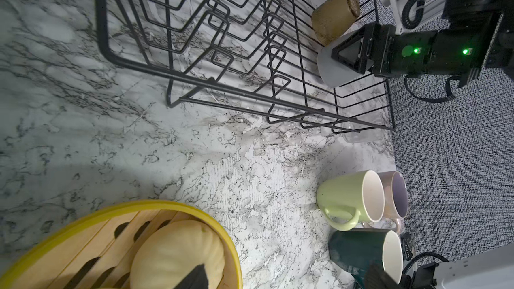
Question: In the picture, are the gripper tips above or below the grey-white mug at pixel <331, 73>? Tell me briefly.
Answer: In the picture, the gripper tips are below the grey-white mug at pixel <331, 73>.

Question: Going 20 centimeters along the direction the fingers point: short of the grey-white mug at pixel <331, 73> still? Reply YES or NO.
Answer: YES

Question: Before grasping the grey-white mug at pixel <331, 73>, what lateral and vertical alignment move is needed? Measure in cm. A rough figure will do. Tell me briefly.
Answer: 10 centimeters to the right and 7 centimeters up, roughly.

